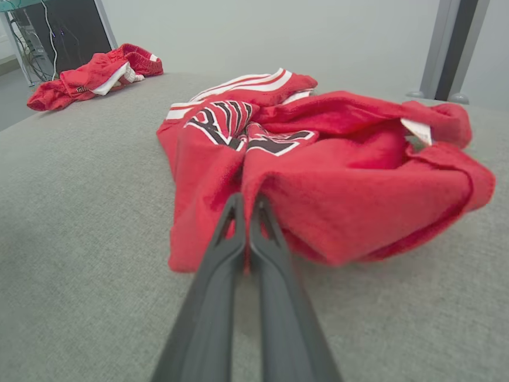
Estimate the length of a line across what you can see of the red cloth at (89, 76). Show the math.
Real span ≈ 24.1 cm
Edges: (30, 98), (153, 54)
Span in the image = √((153 − 30)² + (98 − 54)²) = 131 px
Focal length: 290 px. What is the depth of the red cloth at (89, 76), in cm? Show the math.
Depth = focal length × real span ÷ span in the image = 290 × 24.1 ÷ 131 = 53.4 cm
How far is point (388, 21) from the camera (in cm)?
57.3
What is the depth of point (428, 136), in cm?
18.8
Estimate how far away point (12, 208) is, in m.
0.272
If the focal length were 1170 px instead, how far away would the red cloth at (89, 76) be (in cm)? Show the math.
Depth = focal length × real span ÷ span in the image = 1170 × 24.1 ÷ 131 = 215.2 cm
